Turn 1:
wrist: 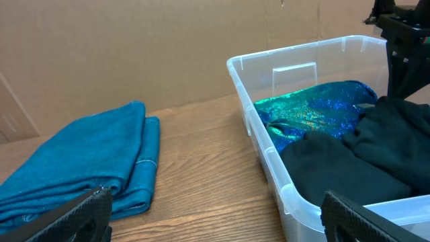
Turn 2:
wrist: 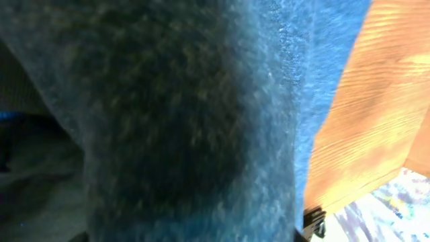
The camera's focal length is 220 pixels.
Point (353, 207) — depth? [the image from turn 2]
Estimated at 77.8 centimeters.
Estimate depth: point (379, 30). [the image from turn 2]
Point (379, 30) sits about 40.0 centimeters away.
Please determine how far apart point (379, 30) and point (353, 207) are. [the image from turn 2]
It's about 63.7 centimeters.
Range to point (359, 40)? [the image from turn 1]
The camera is 42.3 centimeters from point (359, 40).
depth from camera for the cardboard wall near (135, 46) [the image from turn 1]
Estimated at 53.4 centimeters.
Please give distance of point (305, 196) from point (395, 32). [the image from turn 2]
roughly 39.1 centimeters
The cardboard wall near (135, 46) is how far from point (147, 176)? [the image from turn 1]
Around 34.5 centimeters.
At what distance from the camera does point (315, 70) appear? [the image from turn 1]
The camera is 46.4 centimeters from point (315, 70).
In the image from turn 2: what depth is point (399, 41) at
The camera is 44.3 centimeters from point (399, 41).
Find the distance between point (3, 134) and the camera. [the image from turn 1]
58.2 centimeters.
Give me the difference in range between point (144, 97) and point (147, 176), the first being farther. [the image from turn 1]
Point (144, 97) sits 25.7 centimeters further back.
